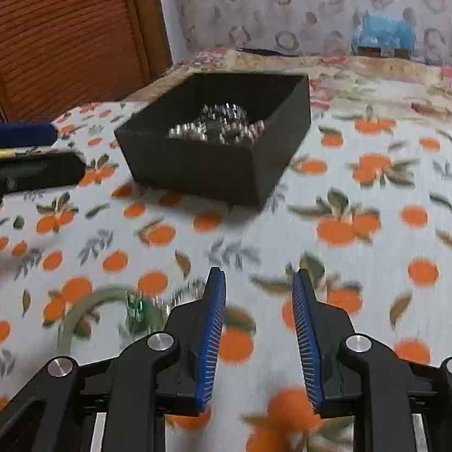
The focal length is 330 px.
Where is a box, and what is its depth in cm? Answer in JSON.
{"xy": [244, 176], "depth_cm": 22.6}
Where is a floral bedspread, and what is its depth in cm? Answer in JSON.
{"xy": [450, 237], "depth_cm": 20.0}
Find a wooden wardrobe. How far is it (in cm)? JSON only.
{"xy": [64, 44], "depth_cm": 91.6}
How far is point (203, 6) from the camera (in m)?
2.02
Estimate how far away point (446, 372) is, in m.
0.06
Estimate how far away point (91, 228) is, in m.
0.25
